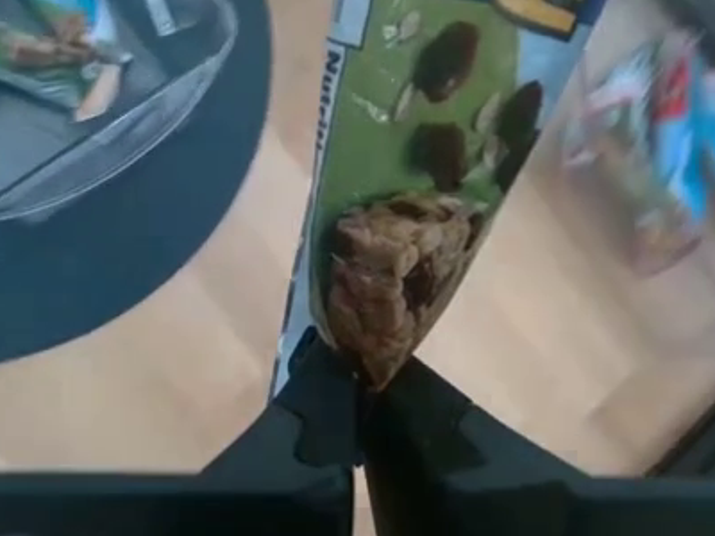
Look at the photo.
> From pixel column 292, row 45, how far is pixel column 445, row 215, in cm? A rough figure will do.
33 centimeters.
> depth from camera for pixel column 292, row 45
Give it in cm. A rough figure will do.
38 centimeters.
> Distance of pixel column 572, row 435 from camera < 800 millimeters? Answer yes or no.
Yes.
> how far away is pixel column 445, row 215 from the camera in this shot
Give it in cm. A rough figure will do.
8 centimeters.
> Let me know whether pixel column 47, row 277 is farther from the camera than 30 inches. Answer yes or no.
No.
